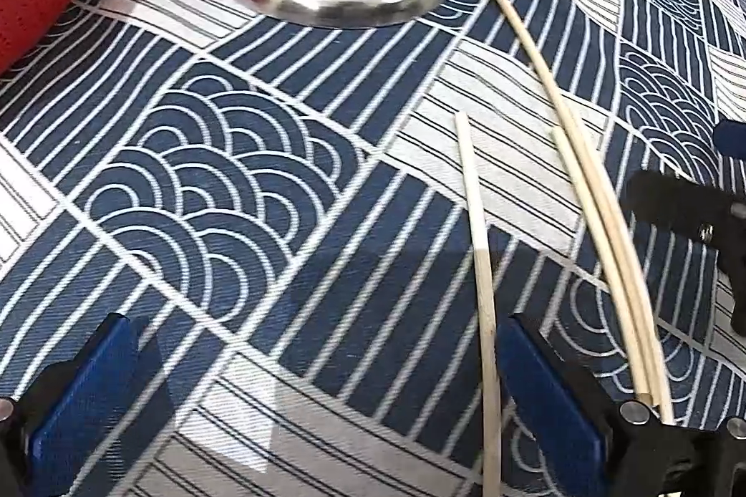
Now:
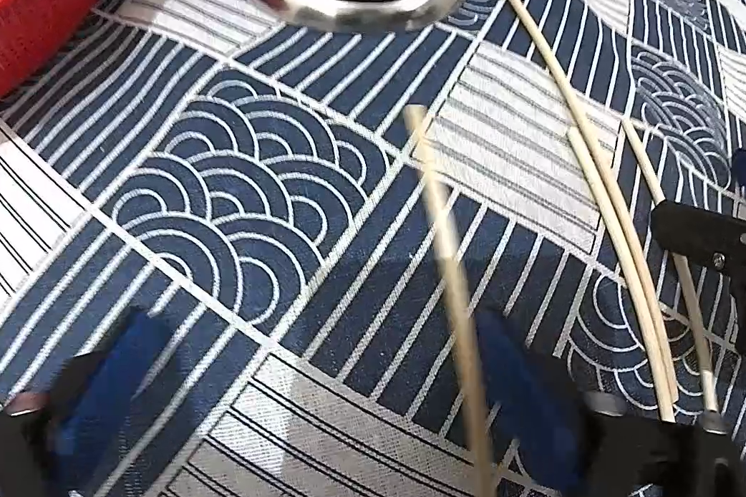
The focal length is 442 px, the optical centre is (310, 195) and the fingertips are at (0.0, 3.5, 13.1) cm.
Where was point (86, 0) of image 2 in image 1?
out of view
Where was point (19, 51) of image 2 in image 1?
out of view
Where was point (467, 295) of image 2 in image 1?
[439, 295]
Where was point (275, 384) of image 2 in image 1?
[243, 383]
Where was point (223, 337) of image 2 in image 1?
[191, 335]
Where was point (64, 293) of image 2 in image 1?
[34, 284]
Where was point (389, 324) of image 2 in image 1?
[358, 324]
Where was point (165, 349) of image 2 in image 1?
[135, 347]
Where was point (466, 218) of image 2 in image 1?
[440, 217]
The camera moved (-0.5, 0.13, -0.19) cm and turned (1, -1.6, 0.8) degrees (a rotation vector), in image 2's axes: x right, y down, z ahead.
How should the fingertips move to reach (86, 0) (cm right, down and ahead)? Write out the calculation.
Match in image 1: out of view, so can't triangulate
Depth by eye ≈ 16.6 cm
Right of the camera ≈ -10.1 cm
Down from the camera ≈ -8.8 cm
From the fingertips = (right, down, depth) − fingertips = (-10.1, -8.8, 16.6) − (0.0, 3.5, 13.1) = (-10.1, -12.3, 3.5) cm
Between the fingers? no
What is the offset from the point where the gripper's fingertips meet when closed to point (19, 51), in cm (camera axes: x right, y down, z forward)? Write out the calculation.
Match in image 1: out of view, so can't triangulate
Depth by eye ≈ 14.0 cm
Right of the camera ≈ -11.5 cm
Down from the camera ≈ -5.7 cm
From the fingertips = (right, down, depth) − fingertips = (-11.5, -5.7, 14.0) − (0.0, 3.5, 13.1) = (-11.5, -9.2, 0.9) cm
Between the fingers? no
